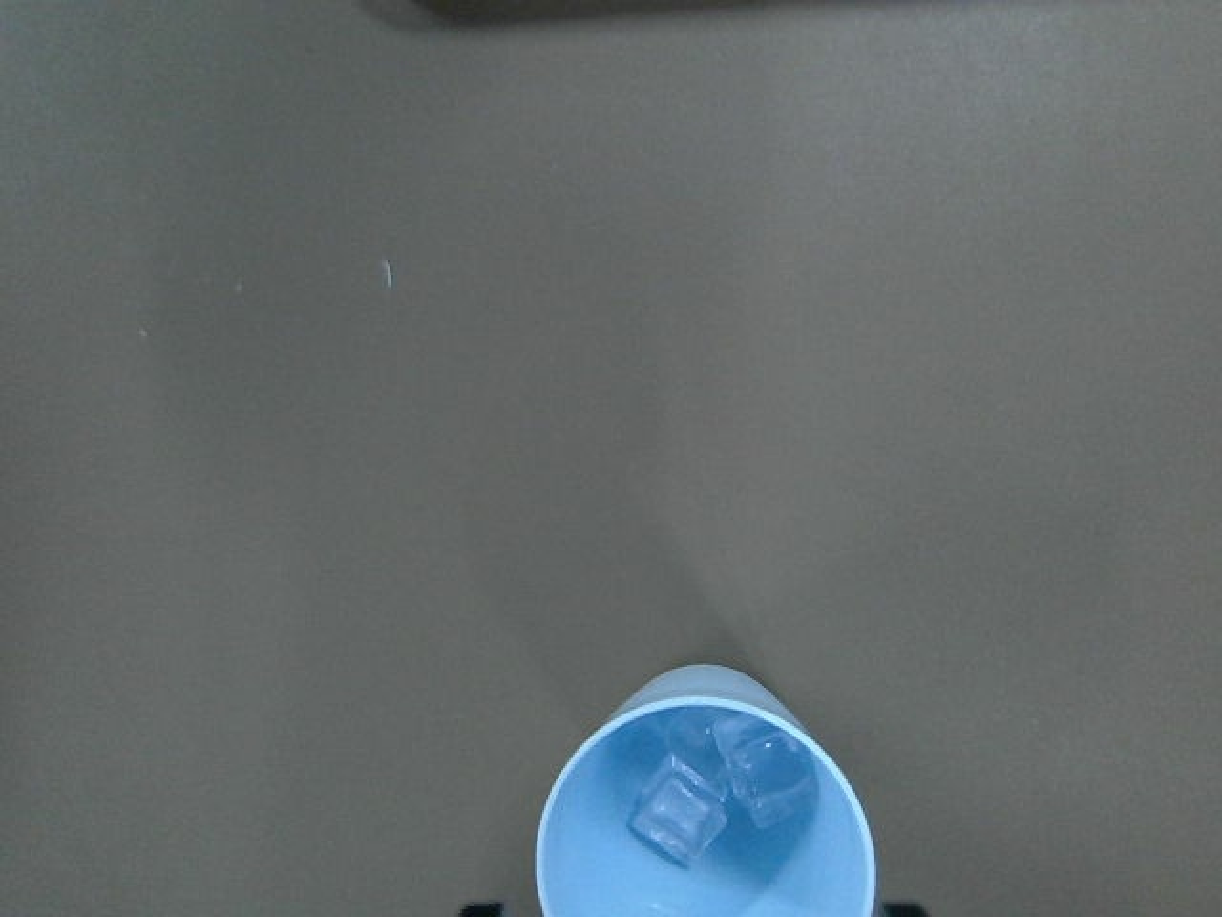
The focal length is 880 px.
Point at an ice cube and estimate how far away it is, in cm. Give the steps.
Position in the image: (680, 807)
Edge pixels: (646, 787), (713, 837)
Size in pixels = √((713 - 646)² + (837 - 787)²) = 84 px
True size ≈ 2.5 cm
Depth = focal length × true size / size in pixels = 880 × 2.5 / 84 = 26.2 cm
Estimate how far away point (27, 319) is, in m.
0.31
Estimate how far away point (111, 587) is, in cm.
30.4
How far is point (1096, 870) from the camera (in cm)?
26.6
